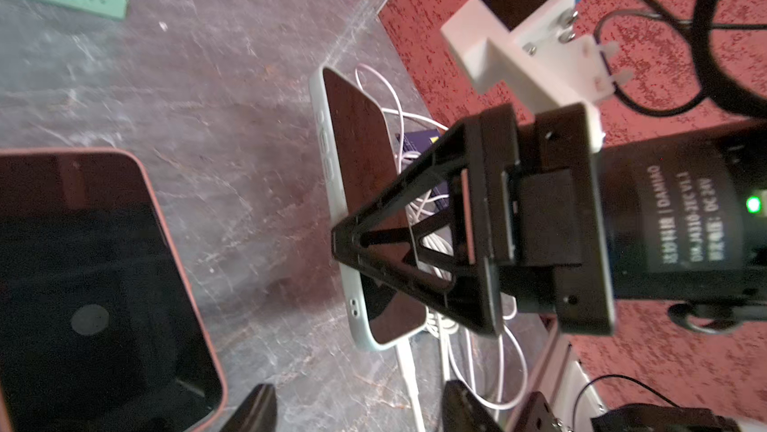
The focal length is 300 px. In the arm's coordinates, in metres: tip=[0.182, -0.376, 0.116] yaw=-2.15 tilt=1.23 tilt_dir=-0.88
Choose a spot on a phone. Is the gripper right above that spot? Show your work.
Phone: at (101, 365)
Going straight down, the gripper lands at: (232, 425)
Gap right in the image ≈ -0.066 m
Gap up in the image ≈ 0.017 m
Image right, in the arm's axes = (cos(yaw), sin(yaw)) = (cos(-2.15), sin(-2.15)) = (-0.547, -0.837)
Image up, in the arm's axes = (-sin(yaw), cos(yaw)) = (0.837, -0.547)
Move = gap right × image right + gap up × image up = -0.066 × (-0.547, -0.837) + 0.017 × (0.837, -0.547) = (0.050, 0.046) m
New position = tip + move = (0.182, -0.376) + (0.050, 0.046) = (0.232, -0.330) m
Distance to move = √(0.050² + 0.046²) = 0.068 m
Lined up (within 0.02 m)? 0.068 ≥ 0.02, so no
